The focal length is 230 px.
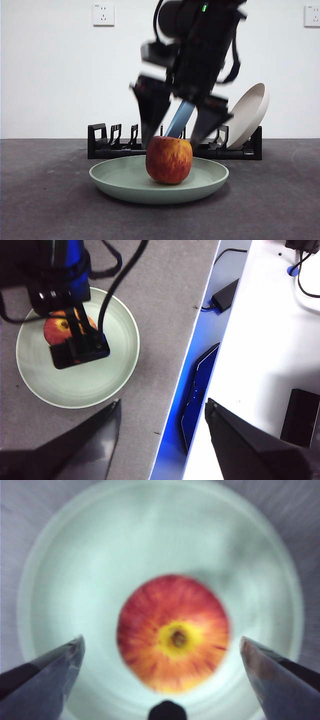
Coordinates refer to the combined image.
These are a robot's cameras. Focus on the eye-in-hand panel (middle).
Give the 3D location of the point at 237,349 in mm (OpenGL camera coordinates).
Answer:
(120, 17, -371)

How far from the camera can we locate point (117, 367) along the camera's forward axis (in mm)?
376

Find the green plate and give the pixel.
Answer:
[115, 365]

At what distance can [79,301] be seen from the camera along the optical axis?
0.829 ft

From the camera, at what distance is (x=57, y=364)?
0.963 ft

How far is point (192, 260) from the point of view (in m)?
0.40

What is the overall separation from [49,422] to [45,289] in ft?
0.79

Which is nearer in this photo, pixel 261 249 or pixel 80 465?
pixel 80 465

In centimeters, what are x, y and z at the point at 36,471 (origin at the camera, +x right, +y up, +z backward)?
(-3.2, -2.8, -5.8)

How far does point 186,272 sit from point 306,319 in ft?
0.70

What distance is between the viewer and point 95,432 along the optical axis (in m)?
0.09

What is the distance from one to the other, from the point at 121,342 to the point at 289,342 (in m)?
0.27

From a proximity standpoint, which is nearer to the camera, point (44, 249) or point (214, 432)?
point (214, 432)

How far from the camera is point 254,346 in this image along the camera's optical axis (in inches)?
14.60

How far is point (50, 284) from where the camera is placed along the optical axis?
214mm

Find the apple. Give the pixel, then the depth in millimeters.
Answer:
[55,327], 315 millimeters

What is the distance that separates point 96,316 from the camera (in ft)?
1.28

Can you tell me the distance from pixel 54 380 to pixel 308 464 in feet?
1.28

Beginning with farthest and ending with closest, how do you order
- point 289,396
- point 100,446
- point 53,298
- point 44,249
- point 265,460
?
point 289,396
point 53,298
point 44,249
point 100,446
point 265,460
